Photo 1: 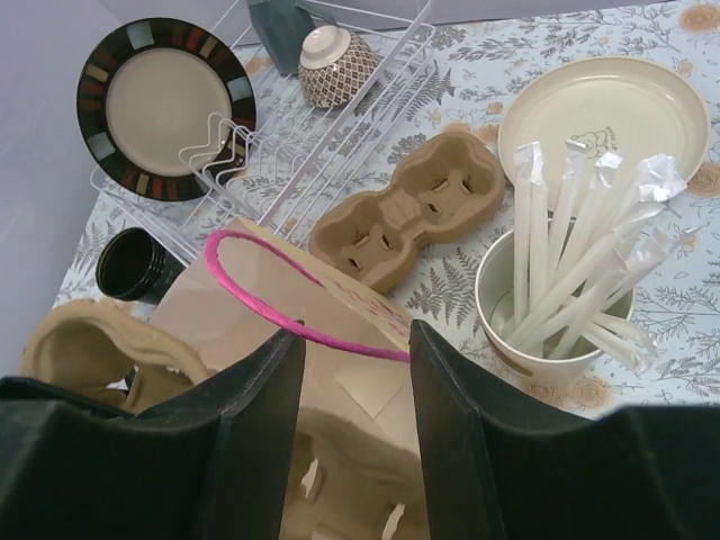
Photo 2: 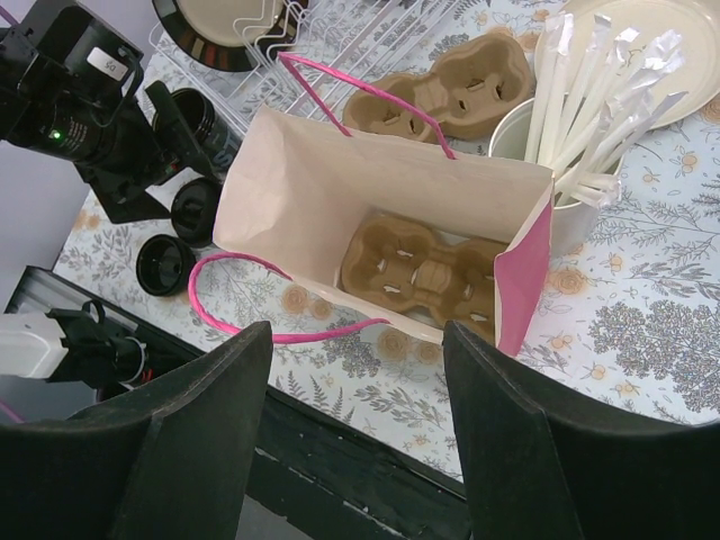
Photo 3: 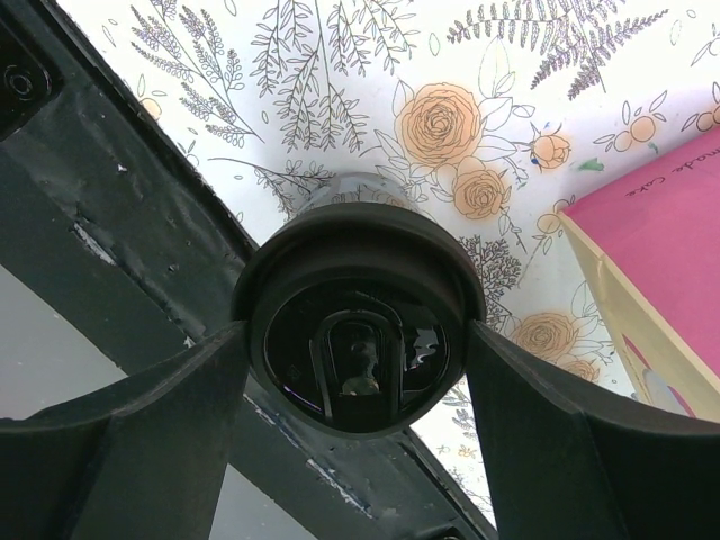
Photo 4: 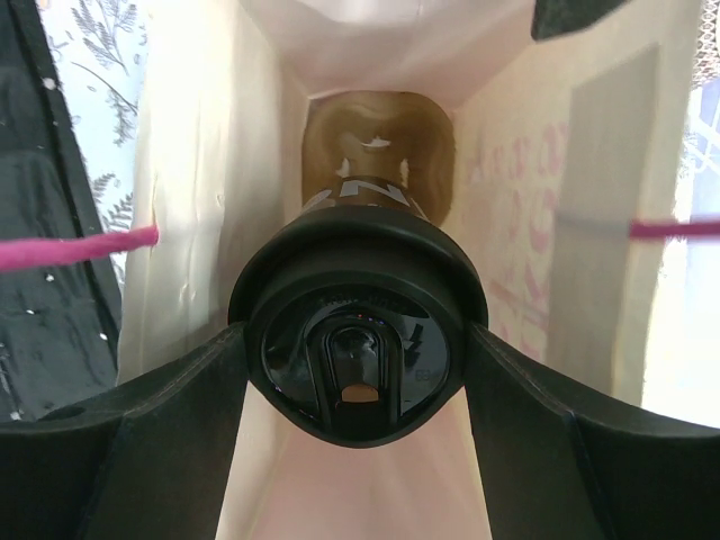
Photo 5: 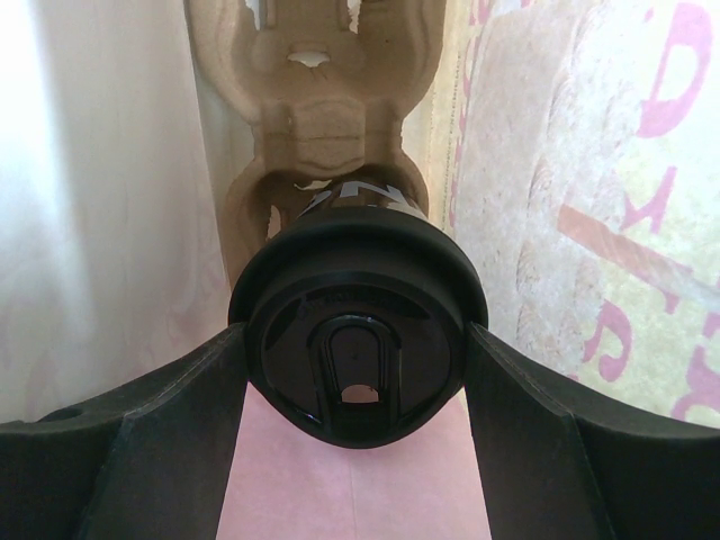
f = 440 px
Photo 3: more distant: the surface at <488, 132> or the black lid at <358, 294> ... the surface at <488, 132>
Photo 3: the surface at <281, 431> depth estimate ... 31.5 cm
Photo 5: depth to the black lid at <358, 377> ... 14.4 cm
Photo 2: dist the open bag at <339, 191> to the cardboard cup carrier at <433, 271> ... 13.5 cm
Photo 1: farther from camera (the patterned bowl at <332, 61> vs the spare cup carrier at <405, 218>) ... the patterned bowl
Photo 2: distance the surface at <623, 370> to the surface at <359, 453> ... 29.8 cm
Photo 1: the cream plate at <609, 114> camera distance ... 48.0 cm
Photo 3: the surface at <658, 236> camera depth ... 17.4 cm
